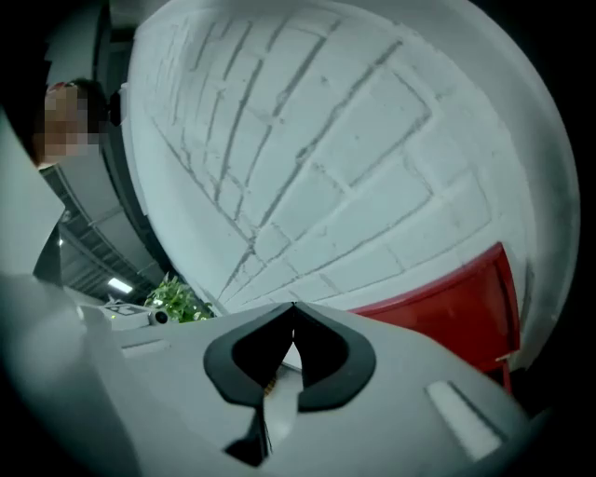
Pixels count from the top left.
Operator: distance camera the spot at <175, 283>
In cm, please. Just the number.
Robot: 106.5
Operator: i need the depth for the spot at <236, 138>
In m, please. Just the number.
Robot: 0.184
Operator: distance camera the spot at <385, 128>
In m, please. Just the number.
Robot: 0.100
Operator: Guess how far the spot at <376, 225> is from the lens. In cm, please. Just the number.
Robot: 15.3
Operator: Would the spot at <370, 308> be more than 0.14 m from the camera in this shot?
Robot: yes
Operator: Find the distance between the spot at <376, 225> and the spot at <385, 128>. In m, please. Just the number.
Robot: 0.104
